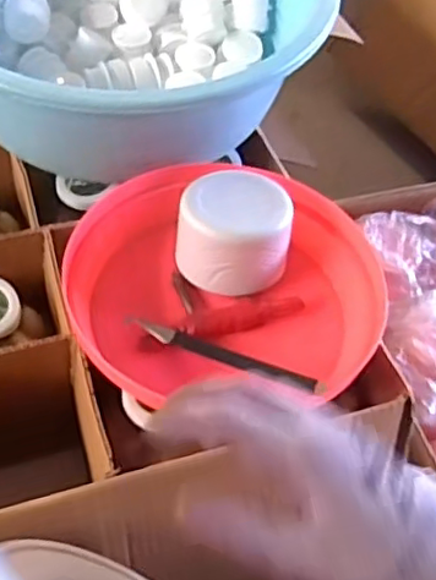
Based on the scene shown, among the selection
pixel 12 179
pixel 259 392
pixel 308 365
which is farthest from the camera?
pixel 12 179

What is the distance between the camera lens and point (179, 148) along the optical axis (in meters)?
0.655

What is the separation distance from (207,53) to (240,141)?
0.095 metres

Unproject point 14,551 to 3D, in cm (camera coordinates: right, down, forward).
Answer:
(-9.1, 11.6, 31.0)

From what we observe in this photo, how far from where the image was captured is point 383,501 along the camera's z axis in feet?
1.001

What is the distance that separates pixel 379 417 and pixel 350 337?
0.199 feet

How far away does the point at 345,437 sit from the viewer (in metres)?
0.322

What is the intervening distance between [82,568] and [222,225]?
27.4 cm

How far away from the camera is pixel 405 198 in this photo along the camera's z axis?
89.6 centimetres

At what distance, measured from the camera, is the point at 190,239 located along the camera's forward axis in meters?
0.544

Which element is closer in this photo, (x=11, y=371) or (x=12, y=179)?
(x=11, y=371)

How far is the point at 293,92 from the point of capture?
135.4 cm

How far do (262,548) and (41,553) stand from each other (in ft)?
0.336

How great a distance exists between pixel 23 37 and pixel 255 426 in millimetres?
498

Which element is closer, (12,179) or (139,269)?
(139,269)

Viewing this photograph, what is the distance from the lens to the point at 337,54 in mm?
1389

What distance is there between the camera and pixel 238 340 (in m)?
0.528

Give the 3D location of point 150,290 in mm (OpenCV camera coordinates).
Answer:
(-54, 1, 558)

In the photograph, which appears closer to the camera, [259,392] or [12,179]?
[259,392]

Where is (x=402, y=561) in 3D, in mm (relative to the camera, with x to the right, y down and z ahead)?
(72, 108, 294)

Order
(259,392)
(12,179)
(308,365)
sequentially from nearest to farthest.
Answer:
(259,392) → (308,365) → (12,179)

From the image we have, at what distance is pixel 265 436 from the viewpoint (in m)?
0.320

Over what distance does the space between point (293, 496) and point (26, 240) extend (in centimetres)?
37.1
